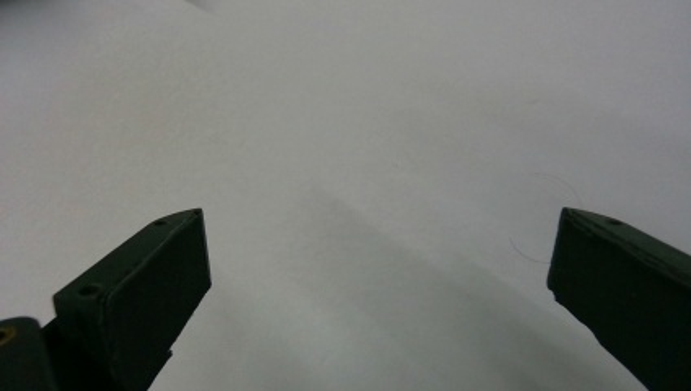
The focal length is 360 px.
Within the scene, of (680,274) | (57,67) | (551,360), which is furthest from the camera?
(57,67)

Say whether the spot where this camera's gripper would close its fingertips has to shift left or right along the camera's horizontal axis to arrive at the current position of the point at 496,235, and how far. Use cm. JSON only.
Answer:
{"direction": "right", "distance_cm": 4.9}

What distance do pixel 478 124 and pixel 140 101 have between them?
7.45 inches

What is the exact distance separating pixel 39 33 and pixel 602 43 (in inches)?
14.85

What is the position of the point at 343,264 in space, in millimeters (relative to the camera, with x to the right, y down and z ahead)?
(-1, 27, 139)

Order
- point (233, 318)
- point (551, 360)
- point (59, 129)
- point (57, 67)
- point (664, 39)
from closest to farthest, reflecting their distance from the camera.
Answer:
1. point (551, 360)
2. point (233, 318)
3. point (664, 39)
4. point (59, 129)
5. point (57, 67)

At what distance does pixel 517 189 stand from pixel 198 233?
0.393ft

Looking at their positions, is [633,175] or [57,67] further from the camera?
[57,67]

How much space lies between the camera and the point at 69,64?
0.243 metres

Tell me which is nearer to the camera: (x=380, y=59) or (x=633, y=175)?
(x=633, y=175)

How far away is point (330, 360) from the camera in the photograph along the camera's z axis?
12.3 cm

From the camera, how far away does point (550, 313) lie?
11.8 centimetres

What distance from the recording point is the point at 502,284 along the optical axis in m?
0.126

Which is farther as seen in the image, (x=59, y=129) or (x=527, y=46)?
(x=59, y=129)

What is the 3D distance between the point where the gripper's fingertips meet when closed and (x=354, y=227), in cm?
3.5

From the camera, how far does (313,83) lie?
191 millimetres

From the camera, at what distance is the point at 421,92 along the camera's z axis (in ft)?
0.577

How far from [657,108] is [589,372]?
0.380ft

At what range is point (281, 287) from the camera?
139mm

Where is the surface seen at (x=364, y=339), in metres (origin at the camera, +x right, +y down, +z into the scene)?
(0.007, 0.051, 0.125)

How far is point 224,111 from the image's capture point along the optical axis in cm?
19.2

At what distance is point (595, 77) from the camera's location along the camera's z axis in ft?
0.534

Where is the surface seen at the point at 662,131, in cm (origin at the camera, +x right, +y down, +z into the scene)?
(13.0, -2.6, 14.4)

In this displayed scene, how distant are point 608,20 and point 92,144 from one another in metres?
0.284

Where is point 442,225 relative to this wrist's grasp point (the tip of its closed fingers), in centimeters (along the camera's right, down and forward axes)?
(3.0, 0.6, 2.8)

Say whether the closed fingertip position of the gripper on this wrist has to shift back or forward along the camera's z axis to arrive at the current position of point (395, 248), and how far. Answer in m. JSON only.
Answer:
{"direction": "forward", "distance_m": 0.027}
